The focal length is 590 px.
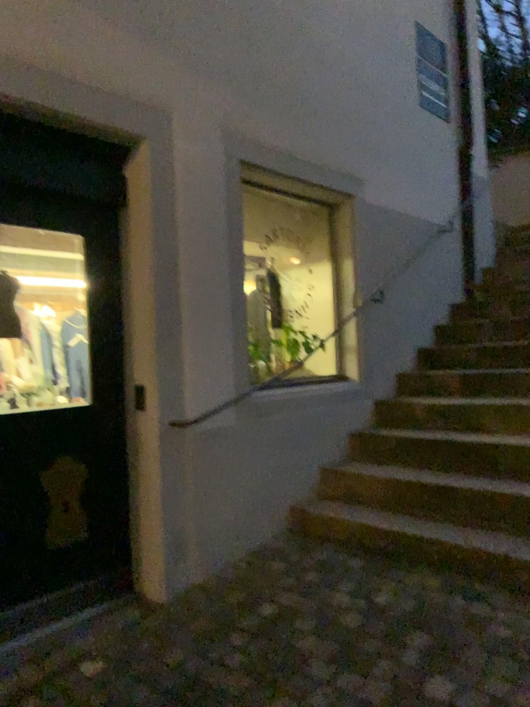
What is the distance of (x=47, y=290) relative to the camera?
14.9 feet

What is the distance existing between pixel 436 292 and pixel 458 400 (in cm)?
117

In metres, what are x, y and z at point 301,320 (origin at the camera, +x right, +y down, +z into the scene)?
(0.26, -0.18, 4.05)

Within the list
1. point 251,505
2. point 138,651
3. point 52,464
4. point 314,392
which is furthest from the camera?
point 314,392

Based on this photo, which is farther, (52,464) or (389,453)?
(389,453)

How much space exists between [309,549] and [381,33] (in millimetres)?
3591

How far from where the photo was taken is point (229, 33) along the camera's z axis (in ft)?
10.1

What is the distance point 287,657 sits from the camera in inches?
85.0

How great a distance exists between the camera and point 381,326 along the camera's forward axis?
4117mm

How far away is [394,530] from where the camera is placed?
9.36 feet

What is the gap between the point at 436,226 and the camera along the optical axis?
4898mm

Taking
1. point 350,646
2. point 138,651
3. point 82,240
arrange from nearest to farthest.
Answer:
point 350,646
point 138,651
point 82,240

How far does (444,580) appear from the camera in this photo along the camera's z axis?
8.34 ft

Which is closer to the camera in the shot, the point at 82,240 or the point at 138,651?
the point at 138,651

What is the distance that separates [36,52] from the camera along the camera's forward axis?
90.3 inches

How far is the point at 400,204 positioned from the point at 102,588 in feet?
10.7

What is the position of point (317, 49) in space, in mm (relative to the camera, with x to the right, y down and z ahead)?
(333, -1838, 3650)

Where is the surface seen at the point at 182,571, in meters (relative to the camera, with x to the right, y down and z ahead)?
(-0.38, 1.05, 2.73)

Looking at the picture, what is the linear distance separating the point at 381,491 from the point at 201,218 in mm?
1772

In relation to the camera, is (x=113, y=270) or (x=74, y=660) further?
(x=113, y=270)

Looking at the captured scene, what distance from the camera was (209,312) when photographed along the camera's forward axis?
2.90 metres

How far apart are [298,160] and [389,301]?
1.26 metres

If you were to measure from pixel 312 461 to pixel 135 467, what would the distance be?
1.17m
